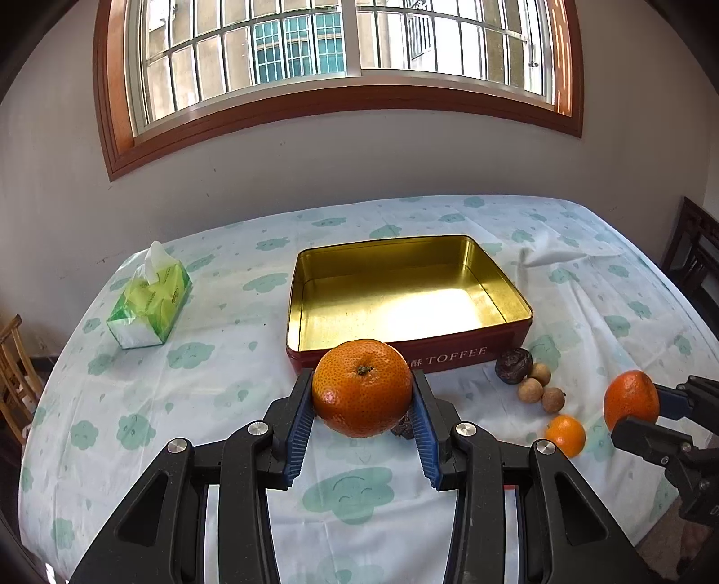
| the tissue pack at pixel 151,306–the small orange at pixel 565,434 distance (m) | 0.464 |
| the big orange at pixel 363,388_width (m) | 0.039 |
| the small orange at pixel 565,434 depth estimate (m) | 0.156 |
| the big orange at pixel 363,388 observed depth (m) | 0.095 |
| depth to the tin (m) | 0.355 |
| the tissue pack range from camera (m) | 0.285 |
